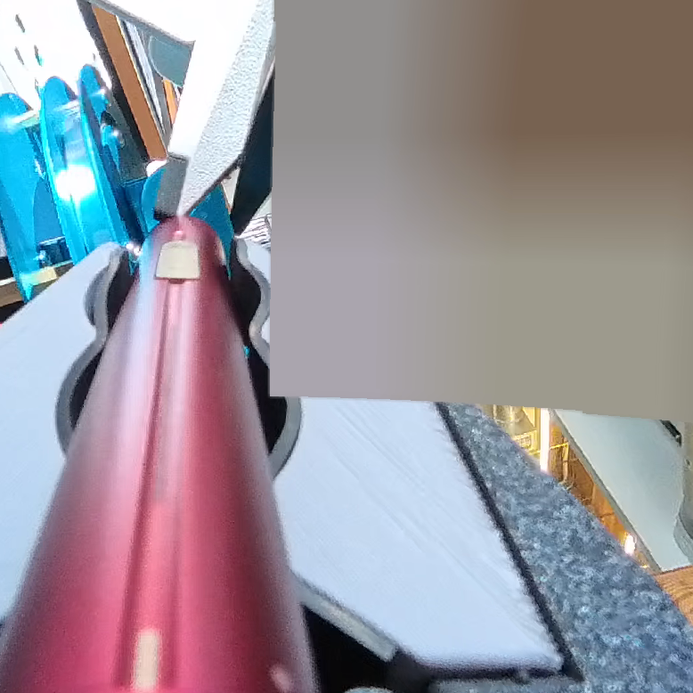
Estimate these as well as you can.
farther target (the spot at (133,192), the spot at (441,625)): spot at (133,192)
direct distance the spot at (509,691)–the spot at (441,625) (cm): 0.7
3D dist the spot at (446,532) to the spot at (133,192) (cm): 15.7
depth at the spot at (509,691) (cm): 6.7
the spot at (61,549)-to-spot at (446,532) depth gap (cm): 2.5
